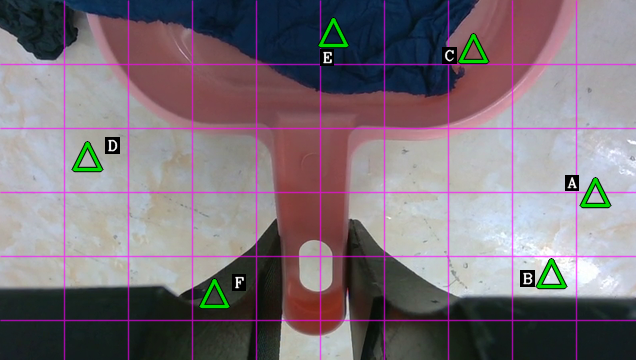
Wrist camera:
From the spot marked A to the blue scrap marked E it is 0.137 m.
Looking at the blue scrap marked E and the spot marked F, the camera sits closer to the spot marked F.
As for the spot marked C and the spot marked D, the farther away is the spot marked D.
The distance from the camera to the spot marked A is 0.154 m.
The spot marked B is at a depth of 0.182 m.
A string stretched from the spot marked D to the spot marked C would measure 0.176 m.
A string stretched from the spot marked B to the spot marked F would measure 0.184 m.
